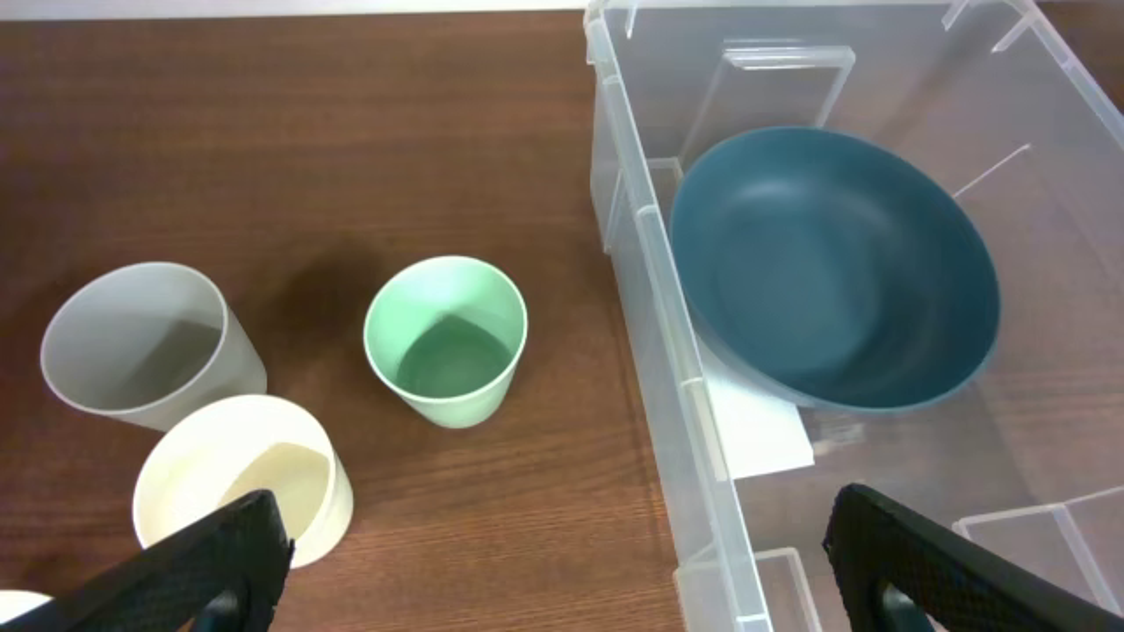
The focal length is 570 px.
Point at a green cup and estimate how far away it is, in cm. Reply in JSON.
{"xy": [446, 315], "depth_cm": 32.8}
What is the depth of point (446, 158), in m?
0.428
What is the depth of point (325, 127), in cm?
43.3
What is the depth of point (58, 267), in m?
0.362
